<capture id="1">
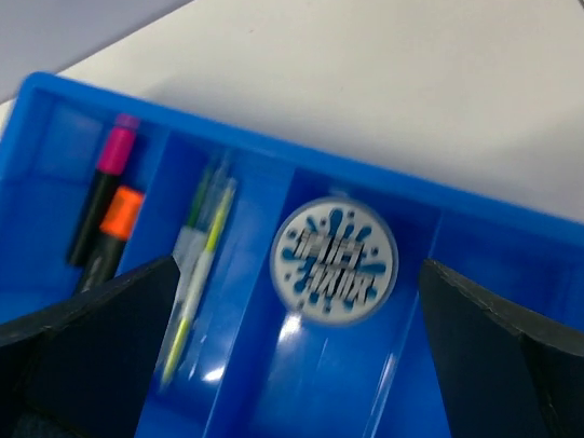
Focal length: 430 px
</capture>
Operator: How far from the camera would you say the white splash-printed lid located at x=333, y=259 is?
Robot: 20.8 cm
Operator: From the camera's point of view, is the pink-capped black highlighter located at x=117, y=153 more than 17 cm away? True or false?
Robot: true
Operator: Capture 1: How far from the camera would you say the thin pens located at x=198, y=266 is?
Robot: 29.0 cm
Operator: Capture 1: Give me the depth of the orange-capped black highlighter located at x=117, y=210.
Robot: 30.3 cm
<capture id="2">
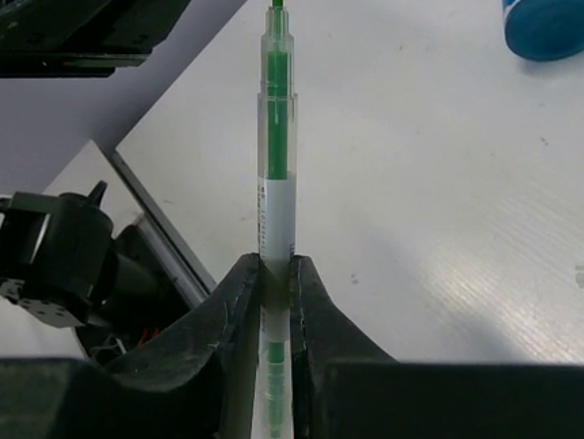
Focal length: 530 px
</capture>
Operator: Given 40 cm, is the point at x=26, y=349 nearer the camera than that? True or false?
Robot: false
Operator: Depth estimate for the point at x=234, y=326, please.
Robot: 9.7 cm
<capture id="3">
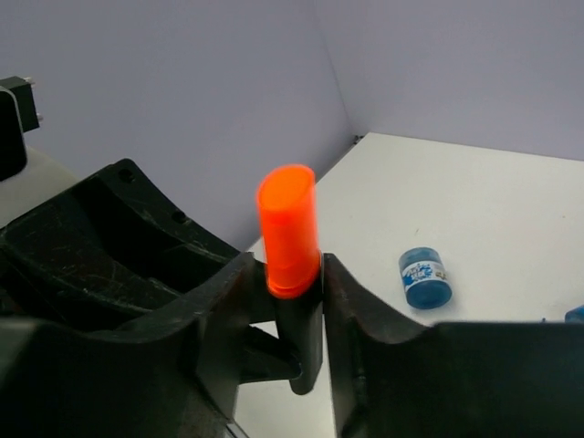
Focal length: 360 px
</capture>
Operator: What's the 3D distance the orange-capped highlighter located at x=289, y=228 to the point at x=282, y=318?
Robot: 4.0 cm
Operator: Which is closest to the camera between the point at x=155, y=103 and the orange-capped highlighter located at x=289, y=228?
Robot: the orange-capped highlighter located at x=289, y=228
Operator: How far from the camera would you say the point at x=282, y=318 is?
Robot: 12.7 cm
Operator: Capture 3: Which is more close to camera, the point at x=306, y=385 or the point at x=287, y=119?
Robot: the point at x=306, y=385
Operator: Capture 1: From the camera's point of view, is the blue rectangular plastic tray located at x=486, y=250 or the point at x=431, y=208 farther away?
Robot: the blue rectangular plastic tray located at x=486, y=250
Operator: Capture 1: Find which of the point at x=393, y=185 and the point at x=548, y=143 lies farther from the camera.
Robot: the point at x=548, y=143
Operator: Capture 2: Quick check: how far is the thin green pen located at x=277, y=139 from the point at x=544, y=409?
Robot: 10.3 cm
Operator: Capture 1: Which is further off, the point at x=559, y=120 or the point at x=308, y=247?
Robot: the point at x=559, y=120
